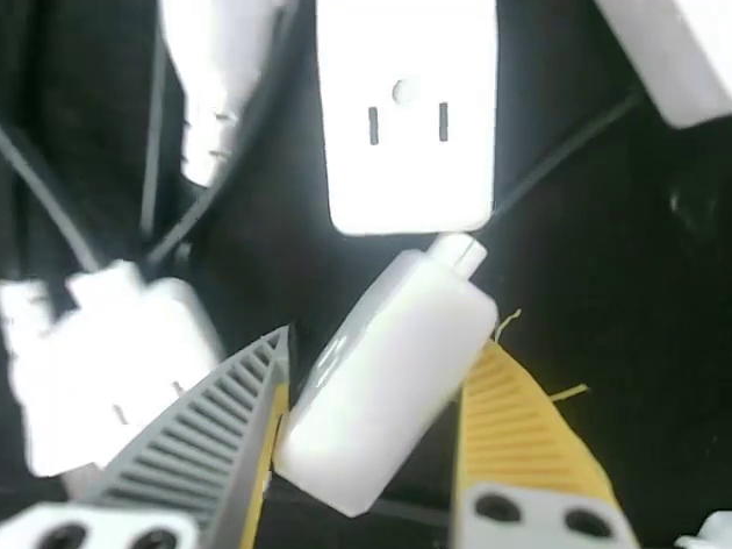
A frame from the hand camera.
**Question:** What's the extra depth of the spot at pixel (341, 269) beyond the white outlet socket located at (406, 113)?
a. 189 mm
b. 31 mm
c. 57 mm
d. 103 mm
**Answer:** b.

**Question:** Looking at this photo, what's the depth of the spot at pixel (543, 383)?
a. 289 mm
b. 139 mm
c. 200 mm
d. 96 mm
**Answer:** b.

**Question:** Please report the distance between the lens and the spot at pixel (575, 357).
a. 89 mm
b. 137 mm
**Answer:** b.

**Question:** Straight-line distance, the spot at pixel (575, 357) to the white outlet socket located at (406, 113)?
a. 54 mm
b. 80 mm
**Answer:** b.

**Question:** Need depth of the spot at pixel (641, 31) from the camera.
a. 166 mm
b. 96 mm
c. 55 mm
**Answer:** b.

